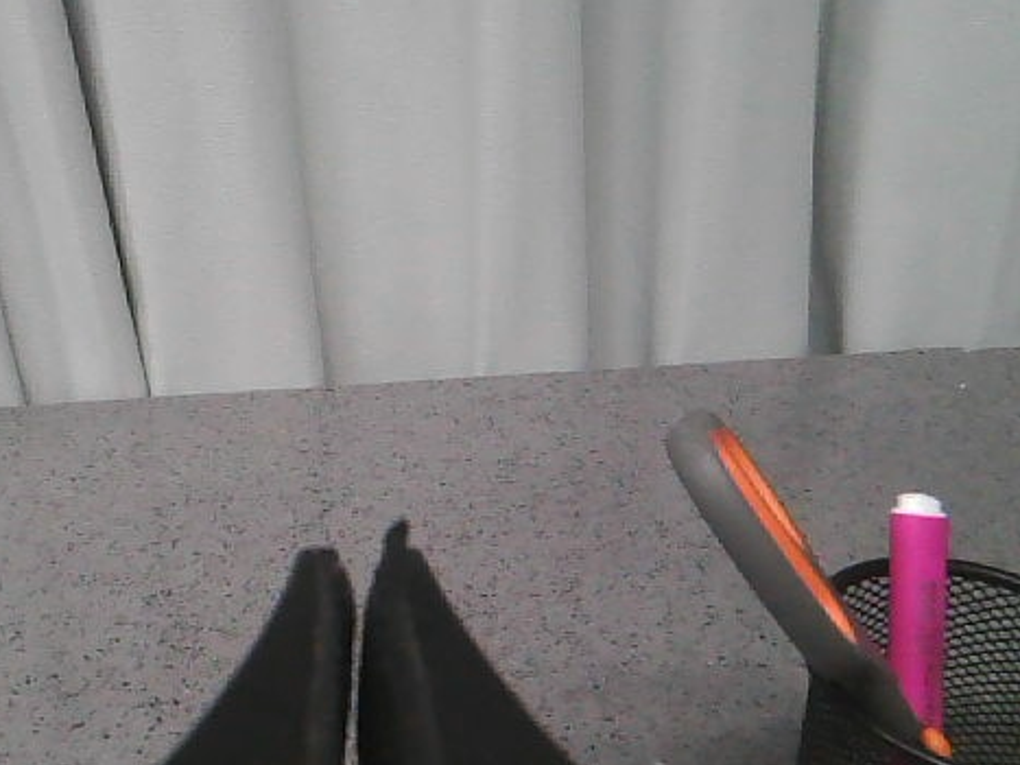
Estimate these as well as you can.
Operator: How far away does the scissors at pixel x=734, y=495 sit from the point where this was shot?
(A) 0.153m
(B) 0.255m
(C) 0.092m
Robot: (B) 0.255m
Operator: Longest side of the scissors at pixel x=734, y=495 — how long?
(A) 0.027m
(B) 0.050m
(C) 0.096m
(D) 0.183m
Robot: (C) 0.096m
